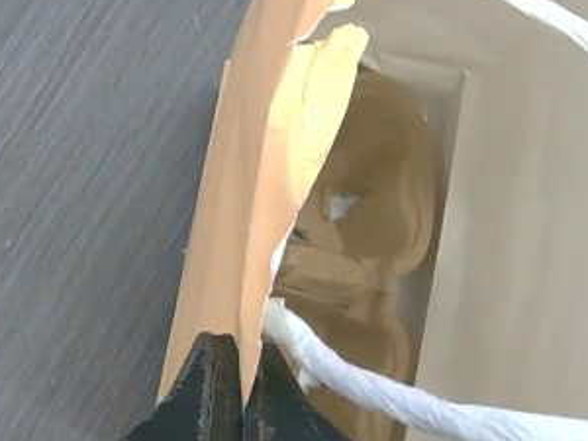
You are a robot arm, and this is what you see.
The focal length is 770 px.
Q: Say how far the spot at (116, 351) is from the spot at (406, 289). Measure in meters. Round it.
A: roughly 0.15 metres
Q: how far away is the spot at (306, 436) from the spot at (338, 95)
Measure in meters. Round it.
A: roughly 0.06 metres
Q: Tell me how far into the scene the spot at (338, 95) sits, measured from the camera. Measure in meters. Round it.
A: roughly 0.13 metres
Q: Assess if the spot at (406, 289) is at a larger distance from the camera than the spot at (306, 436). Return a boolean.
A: true
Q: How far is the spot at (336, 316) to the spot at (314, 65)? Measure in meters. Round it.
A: roughly 0.22 metres
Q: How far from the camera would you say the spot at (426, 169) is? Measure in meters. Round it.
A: roughly 0.36 metres
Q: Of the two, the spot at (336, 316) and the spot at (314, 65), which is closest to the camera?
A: the spot at (314, 65)
